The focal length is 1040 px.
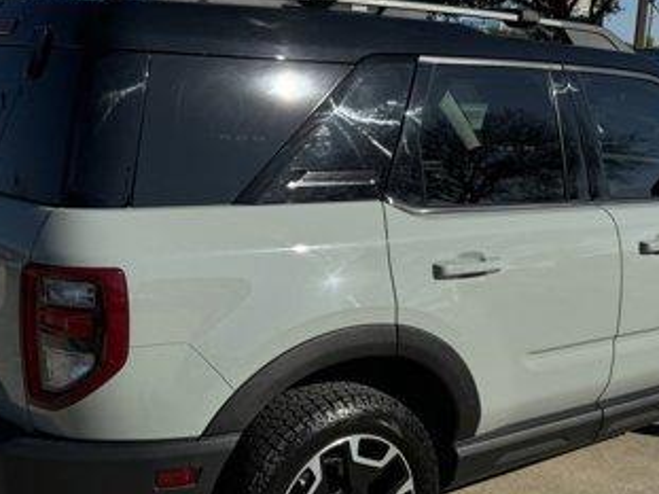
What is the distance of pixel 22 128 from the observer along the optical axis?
275 cm

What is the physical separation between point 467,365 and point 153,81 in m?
1.23

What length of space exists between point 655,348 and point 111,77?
2.22 metres

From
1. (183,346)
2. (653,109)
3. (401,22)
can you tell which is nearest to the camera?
(183,346)

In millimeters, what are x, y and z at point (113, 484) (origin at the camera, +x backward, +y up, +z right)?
(-2513, -572, -520)

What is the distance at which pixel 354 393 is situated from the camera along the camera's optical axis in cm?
286

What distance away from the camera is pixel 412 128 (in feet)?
9.91

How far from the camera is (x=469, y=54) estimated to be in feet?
10.5

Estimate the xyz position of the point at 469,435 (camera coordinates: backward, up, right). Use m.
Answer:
(-3.20, -0.59, 0.43)

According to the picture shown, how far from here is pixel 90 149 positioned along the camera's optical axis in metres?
2.53

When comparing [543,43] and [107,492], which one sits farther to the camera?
[543,43]

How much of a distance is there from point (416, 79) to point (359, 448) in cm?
107

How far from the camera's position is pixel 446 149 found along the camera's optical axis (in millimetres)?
3109

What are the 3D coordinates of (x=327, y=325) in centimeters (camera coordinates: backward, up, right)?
(-273, -21, 0)

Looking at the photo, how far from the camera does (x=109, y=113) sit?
8.34 feet

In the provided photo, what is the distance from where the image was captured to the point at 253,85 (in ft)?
8.91

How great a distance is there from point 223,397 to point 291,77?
857 mm

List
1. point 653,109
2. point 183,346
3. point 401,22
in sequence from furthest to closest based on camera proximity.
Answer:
point 653,109 > point 401,22 > point 183,346

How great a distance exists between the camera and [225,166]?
8.73 feet

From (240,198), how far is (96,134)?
38cm

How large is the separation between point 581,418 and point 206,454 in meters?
1.50

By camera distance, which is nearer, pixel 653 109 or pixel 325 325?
pixel 325 325
